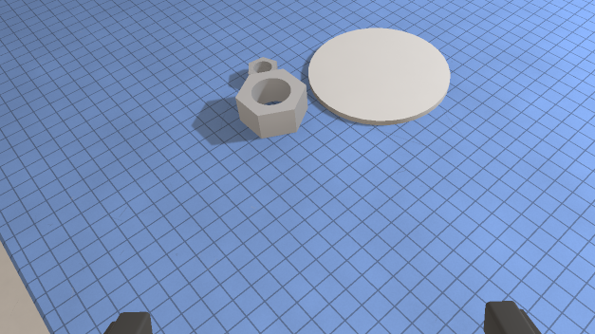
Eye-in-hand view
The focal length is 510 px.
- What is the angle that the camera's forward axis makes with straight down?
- Approximately 39°
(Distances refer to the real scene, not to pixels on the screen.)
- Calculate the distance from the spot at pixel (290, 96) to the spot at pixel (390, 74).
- Approximately 0.077 meters
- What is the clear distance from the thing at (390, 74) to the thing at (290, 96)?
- Approximately 0.009 meters
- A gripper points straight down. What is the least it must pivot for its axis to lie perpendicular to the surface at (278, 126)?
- Approximately 90°
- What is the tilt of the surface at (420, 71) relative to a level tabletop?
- Approximately 0°
